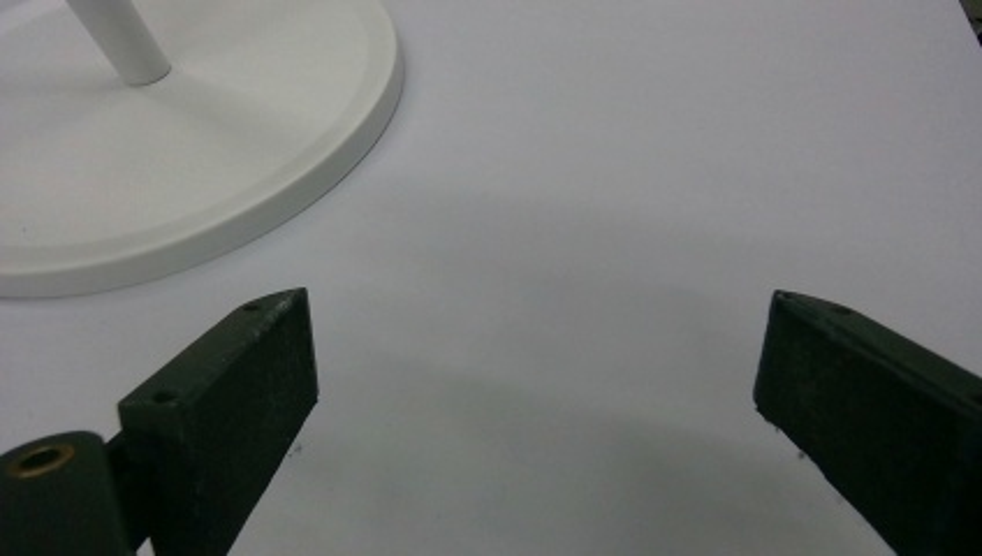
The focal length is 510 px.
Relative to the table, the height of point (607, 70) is zero centimetres.
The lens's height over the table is twelve centimetres.
